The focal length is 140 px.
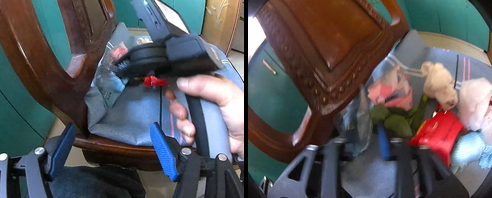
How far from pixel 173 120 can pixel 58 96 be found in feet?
0.61

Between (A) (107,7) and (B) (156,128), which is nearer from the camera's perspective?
(B) (156,128)

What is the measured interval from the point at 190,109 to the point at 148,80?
0.14 metres

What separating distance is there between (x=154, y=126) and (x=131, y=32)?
1595 millimetres

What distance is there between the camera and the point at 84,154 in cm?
26.4

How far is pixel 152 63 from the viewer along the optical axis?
0.11m

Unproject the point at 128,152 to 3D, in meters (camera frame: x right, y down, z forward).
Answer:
(0.011, 0.082, 0.197)

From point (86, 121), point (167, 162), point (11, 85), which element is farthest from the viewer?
point (11, 85)

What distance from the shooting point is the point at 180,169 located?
0.203 ft

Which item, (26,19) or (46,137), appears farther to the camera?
(46,137)

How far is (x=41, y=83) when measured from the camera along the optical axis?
111 mm

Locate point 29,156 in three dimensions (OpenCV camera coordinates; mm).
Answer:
(-55, 36, 61)

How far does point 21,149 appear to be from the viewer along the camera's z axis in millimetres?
400

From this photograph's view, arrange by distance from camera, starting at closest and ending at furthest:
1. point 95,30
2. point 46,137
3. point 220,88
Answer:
1. point 220,88
2. point 95,30
3. point 46,137

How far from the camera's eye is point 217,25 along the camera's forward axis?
3.248 feet

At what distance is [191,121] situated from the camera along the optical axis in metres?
0.13

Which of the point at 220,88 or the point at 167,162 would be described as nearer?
the point at 167,162

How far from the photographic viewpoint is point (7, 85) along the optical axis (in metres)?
0.33

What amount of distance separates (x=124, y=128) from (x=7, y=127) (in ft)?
1.38

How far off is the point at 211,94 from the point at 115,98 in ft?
0.56

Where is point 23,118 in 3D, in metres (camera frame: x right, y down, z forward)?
(-0.383, 0.084, 0.416)

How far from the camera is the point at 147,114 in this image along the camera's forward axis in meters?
0.23

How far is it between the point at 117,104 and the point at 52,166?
19.2 centimetres
